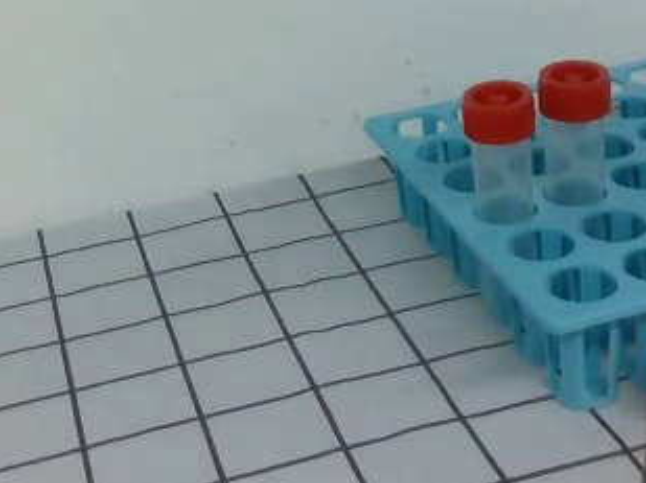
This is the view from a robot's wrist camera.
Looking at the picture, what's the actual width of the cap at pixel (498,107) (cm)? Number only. 2.9
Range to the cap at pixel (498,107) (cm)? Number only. 51.6
